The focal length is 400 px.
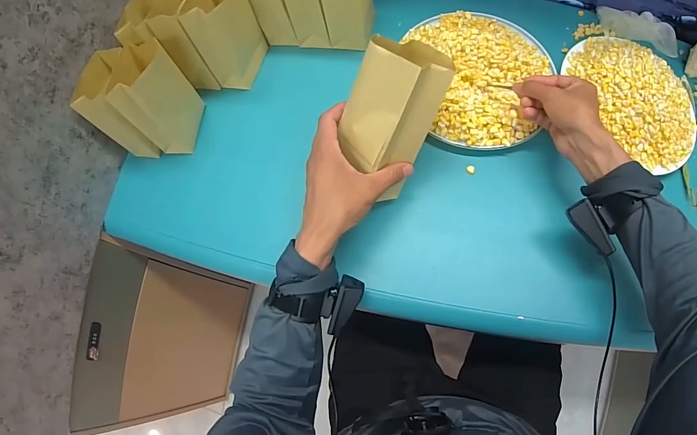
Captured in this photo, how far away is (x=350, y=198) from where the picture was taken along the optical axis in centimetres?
40.8

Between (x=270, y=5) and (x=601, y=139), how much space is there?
48.7 cm

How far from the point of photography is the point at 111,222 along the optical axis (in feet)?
1.943

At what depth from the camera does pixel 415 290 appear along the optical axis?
18.50 inches

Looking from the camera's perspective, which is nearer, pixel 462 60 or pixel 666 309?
pixel 666 309

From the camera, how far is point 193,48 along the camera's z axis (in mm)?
502

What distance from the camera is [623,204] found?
0.341 metres

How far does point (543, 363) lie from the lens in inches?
24.82

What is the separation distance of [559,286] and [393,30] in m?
0.468

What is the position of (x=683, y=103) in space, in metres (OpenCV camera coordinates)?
(0.503, -0.170, 0.417)

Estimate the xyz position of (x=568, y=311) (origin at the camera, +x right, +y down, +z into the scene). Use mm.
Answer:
(271, 122, 427)

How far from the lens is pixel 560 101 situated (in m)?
0.387

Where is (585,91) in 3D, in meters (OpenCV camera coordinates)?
(0.276, -0.148, 0.385)

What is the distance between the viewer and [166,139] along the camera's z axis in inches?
22.23

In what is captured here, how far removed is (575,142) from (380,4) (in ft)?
1.398

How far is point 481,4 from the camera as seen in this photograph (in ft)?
1.906

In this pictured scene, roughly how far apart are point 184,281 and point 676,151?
1.017 m

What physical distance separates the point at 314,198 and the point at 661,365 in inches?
16.20

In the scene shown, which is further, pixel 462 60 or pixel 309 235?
pixel 462 60

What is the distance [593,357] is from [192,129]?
1.271 metres

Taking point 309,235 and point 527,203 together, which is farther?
point 527,203
